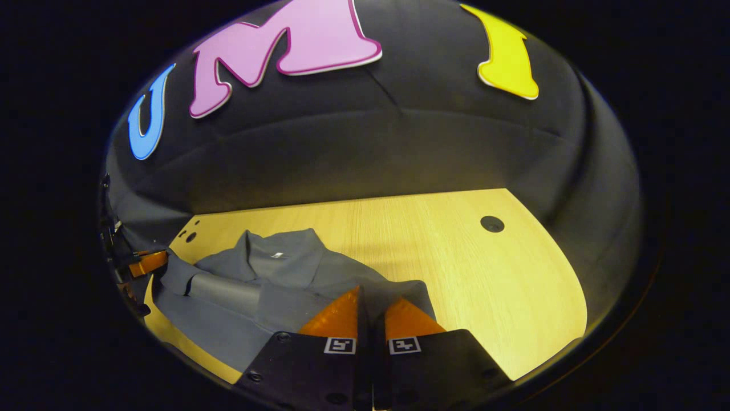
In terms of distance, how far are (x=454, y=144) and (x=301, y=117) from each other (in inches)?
11.02

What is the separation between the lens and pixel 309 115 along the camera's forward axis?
0.248 m

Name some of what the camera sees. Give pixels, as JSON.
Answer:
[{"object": "garment", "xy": [251, 285]}]

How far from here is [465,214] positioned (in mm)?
351

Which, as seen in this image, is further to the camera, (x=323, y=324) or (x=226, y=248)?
(x=226, y=248)

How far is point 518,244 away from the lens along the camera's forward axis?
25.2cm

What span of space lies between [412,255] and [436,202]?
17.3cm

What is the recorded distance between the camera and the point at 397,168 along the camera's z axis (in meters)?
0.357

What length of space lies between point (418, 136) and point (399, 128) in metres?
0.041

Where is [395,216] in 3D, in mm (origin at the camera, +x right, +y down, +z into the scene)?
(62, 14, 381)

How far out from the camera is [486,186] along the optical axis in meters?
0.403

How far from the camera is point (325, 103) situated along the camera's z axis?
23.3 centimetres

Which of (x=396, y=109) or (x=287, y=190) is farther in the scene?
(x=287, y=190)

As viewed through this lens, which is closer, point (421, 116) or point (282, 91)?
point (282, 91)

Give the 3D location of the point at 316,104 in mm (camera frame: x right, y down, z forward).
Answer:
(-77, -186, 234)

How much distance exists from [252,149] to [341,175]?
0.637 feet

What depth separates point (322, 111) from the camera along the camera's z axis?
0.245 metres

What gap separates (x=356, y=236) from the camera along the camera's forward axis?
0.347m
